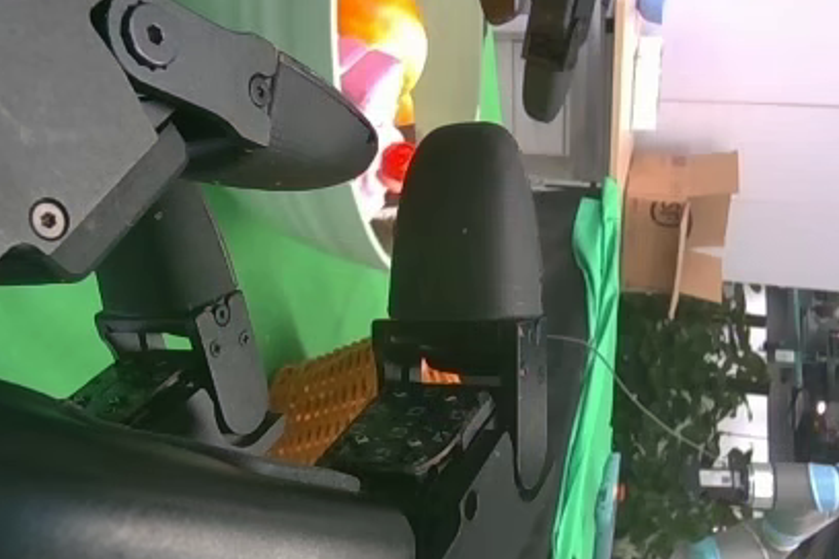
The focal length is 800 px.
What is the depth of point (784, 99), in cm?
253.8
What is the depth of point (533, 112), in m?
0.426
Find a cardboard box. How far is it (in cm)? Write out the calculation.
Position in the image: (677, 196)
Edge pixels: (675, 309), (682, 157)
Size in the image = √((682 - 675)² + (309 - 157)²) = 152 px
True size ≈ 51.0 cm
Depth = focal length · true size / size in the image = 800 · 51.0 / 152 = 268.4 cm
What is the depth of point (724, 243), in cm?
281.8
